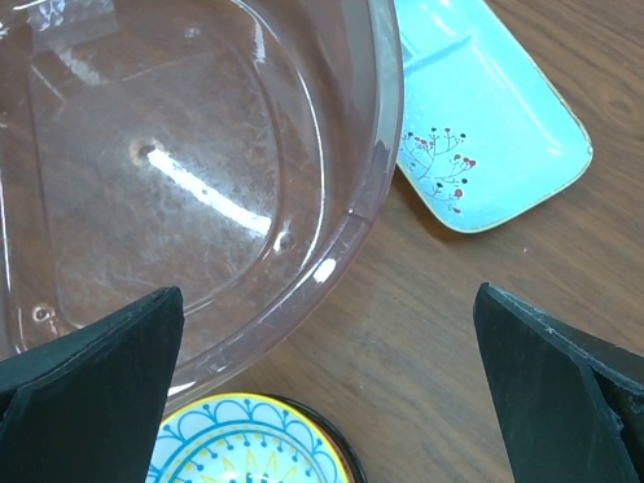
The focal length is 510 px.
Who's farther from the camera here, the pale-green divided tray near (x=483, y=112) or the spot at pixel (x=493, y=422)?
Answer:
Probably the pale-green divided tray near (x=483, y=112).
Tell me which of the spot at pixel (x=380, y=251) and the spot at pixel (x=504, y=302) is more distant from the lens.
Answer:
I'd go with the spot at pixel (x=380, y=251).
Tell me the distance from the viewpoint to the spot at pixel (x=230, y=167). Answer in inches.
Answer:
It's roughly 15.6 inches from the lens.
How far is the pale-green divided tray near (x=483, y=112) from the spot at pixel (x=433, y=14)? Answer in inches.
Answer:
Around 3.7 inches, point to point.
